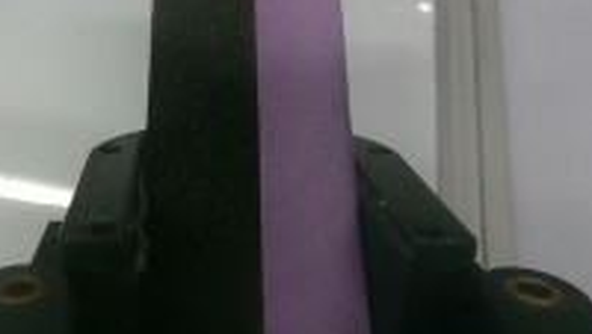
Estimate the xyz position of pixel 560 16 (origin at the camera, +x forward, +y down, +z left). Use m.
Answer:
(0.217, -0.047, -0.080)

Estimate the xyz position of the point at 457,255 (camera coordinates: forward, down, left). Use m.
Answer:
(0.077, 0.010, -0.018)

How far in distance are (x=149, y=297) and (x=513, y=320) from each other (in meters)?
0.04

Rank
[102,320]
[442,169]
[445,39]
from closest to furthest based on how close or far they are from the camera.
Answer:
[102,320]
[442,169]
[445,39]

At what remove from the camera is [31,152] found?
171 millimetres

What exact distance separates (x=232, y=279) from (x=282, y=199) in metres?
0.01

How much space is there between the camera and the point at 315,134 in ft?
0.31

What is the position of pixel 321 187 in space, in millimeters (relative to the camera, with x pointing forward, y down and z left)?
(91, 3, -3)

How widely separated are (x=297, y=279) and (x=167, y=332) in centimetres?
1.8

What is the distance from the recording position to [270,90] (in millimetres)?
96

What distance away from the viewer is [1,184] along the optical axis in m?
0.17

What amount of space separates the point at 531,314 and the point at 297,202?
0.104 feet

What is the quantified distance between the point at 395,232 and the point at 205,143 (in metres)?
0.03

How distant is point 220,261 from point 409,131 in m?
0.11

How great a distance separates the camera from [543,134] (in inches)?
7.70

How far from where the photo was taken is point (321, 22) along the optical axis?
0.339 feet

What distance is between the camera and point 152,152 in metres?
0.09

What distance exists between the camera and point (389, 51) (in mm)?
197

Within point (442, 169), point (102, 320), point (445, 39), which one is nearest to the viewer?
point (102, 320)

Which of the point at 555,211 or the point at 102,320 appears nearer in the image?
the point at 102,320

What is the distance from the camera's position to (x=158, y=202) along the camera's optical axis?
3.43 inches

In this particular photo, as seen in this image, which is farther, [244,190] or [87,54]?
[87,54]
